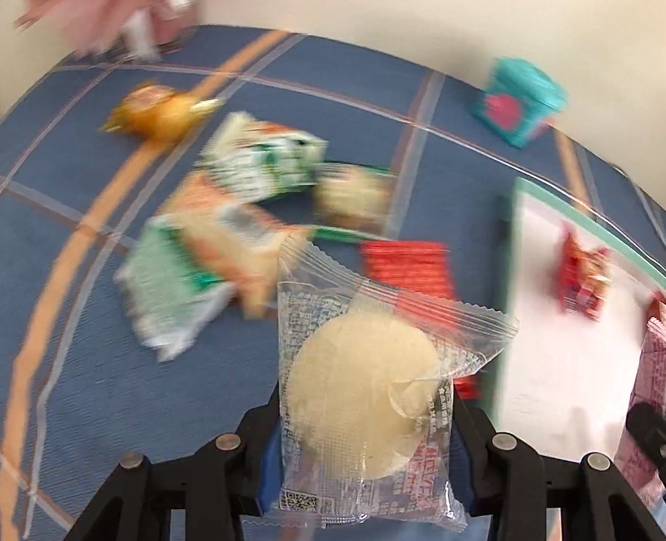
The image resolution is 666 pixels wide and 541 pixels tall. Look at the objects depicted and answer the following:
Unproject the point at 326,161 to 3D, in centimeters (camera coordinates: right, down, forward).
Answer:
(-0.6, -9.2, 27.0)

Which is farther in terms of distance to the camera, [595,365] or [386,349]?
[595,365]

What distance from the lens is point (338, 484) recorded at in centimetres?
8.2

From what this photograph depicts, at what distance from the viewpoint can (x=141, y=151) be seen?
0.260 meters

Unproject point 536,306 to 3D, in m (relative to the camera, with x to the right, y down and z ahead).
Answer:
(0.166, 0.027, 0.235)

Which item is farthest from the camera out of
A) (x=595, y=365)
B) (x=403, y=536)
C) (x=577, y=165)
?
(x=577, y=165)

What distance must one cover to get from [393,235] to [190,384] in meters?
0.176

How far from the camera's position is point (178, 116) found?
242 mm

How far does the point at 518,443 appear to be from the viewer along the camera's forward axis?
6.7 cm

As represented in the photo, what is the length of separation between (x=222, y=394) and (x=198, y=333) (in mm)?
42

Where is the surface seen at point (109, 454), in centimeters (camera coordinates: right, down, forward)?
(-14.7, 11.2, 15.1)

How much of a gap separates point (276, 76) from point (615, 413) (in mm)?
492

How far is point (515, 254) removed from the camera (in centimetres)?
22.0

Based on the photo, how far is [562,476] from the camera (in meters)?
0.056

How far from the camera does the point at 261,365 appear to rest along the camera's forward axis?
0.638 ft

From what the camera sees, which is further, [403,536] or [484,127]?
[484,127]

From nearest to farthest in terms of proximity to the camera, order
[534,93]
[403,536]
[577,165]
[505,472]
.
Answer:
[505,472]
[403,536]
[534,93]
[577,165]

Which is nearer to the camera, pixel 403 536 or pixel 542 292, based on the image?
pixel 403 536

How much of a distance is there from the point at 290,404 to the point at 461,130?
13.33 inches

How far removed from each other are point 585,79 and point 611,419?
16.86 inches

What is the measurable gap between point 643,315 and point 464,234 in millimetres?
258

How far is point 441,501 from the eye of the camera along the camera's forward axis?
82 millimetres

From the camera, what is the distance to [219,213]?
7.82 inches
